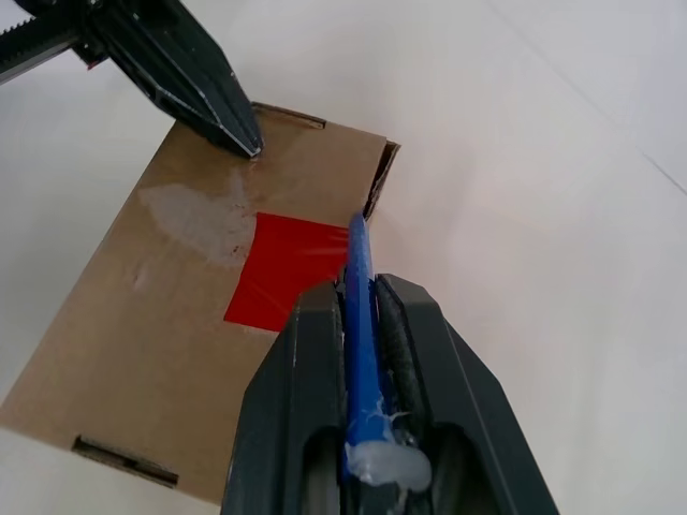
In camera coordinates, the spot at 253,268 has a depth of 13.5 cm.
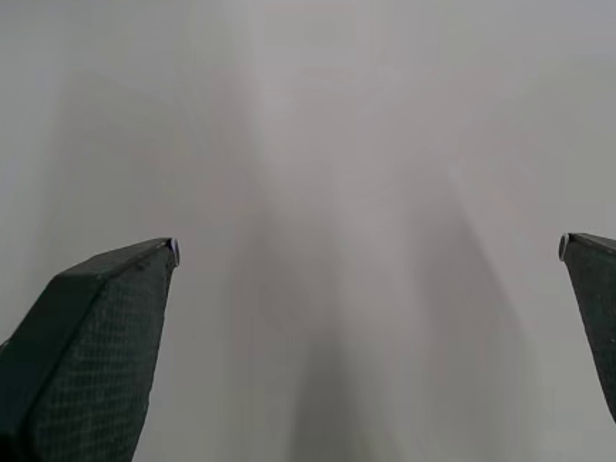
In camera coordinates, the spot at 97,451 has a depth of 7.0 cm.
